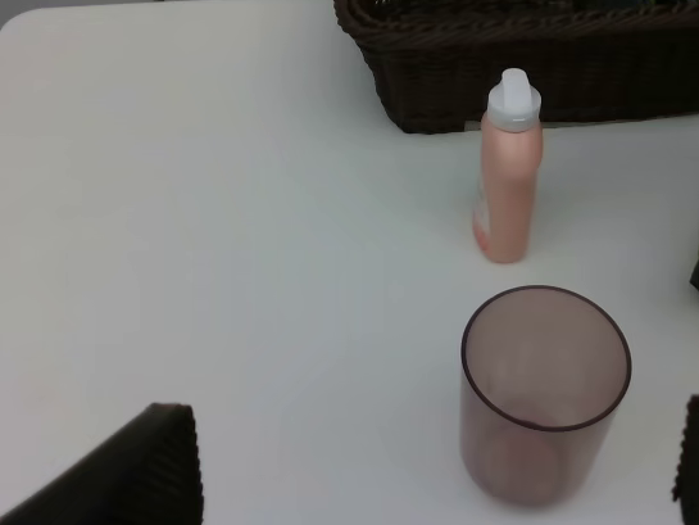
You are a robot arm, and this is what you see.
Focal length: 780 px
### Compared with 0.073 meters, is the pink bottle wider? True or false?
False

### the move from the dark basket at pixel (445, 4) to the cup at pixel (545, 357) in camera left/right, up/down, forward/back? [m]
right: 0.038 / down: 0.242 / back: 0.255

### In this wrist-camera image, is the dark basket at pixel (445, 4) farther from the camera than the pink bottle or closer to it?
farther

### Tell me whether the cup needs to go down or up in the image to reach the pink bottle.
up

